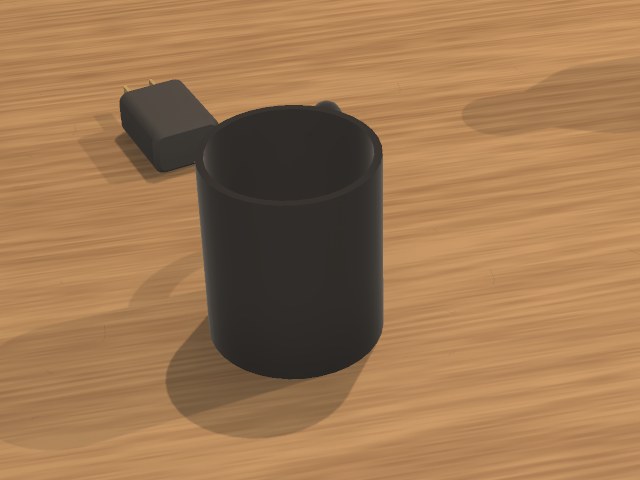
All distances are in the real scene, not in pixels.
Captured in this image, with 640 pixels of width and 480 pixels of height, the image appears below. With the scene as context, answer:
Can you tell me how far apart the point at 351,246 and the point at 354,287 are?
0.019 m

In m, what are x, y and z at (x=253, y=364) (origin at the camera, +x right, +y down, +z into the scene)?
(-0.024, 0.046, 0.572)

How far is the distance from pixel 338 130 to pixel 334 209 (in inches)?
2.13

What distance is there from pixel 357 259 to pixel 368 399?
0.052 metres

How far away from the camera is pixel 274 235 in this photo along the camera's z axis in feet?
1.751

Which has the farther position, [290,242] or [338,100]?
[338,100]

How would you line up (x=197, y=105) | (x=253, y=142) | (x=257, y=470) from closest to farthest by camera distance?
1. (x=257, y=470)
2. (x=253, y=142)
3. (x=197, y=105)

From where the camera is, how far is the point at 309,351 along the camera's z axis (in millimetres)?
564

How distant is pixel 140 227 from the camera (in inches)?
25.72

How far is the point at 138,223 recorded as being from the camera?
65.6 centimetres

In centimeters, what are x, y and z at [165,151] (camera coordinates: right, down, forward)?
(-6.8, -3.9, 67.9)

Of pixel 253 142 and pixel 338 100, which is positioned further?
pixel 338 100

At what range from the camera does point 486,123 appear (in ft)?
2.342

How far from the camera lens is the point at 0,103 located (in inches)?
29.16

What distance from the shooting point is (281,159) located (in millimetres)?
591

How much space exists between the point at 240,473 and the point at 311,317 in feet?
0.204

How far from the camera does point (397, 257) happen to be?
2.070 ft

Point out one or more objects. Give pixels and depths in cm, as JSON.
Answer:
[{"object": "mug", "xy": [295, 253], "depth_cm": 53.8}]
